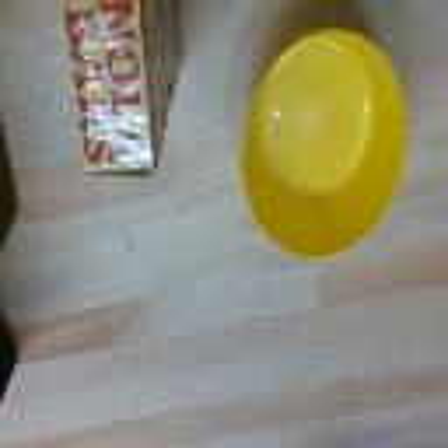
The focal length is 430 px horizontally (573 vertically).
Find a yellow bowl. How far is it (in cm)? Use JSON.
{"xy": [327, 138], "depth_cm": 32.0}
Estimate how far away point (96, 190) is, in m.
0.332
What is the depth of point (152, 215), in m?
0.339
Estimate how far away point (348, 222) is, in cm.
31.8
